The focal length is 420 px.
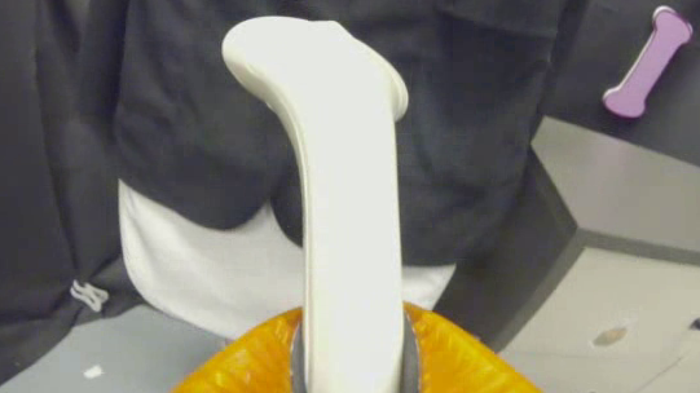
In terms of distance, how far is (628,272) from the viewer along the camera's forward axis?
0.257m

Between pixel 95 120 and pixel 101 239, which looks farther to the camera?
pixel 101 239

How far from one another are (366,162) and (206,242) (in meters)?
0.273

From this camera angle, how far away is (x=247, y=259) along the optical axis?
365mm

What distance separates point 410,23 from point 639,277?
0.916 feet

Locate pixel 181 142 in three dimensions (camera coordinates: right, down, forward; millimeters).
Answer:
(-133, -45, 308)

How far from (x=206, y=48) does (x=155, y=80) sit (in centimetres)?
5.4

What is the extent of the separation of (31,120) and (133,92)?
0.735m

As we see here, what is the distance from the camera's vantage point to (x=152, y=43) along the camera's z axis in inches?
10.89

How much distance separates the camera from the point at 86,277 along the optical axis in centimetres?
106.8

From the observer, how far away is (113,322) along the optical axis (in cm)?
108.2

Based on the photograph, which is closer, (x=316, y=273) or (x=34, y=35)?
(x=316, y=273)

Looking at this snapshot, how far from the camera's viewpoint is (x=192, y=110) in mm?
296

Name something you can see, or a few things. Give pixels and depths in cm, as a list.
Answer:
- white garment steamer (337, 185): 12.8 cm
- grey cabinet (660, 252): 24.7 cm
- pale floor (89, 369): 89.5 cm

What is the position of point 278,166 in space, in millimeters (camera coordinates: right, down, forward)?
(-53, -25, 305)

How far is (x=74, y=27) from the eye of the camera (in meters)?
0.723

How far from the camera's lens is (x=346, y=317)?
0.114 metres

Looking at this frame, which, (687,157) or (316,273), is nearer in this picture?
(316,273)
